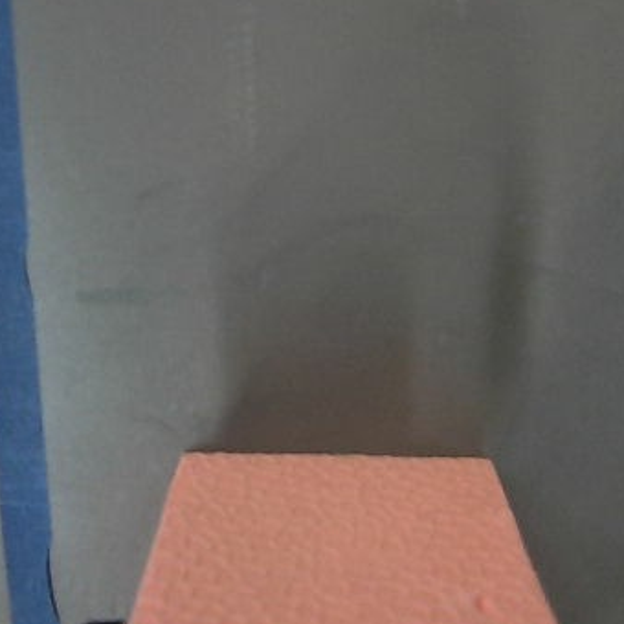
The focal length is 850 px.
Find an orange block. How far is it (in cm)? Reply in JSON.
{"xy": [344, 613], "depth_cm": 11.5}
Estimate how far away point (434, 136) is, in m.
0.15
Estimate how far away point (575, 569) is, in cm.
17.2
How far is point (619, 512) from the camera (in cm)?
16.8
